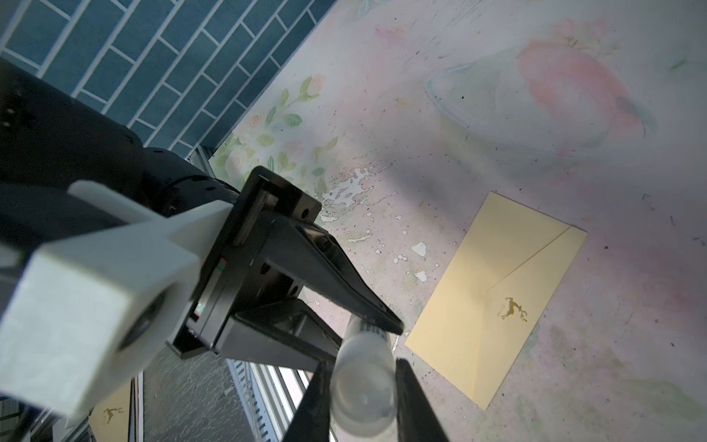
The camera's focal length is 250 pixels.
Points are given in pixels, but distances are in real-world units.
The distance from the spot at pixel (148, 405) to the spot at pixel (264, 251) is 0.642 m.
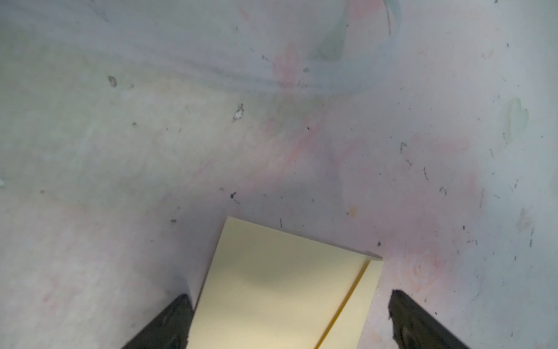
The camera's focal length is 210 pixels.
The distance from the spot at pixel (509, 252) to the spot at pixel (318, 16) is 0.280 m.
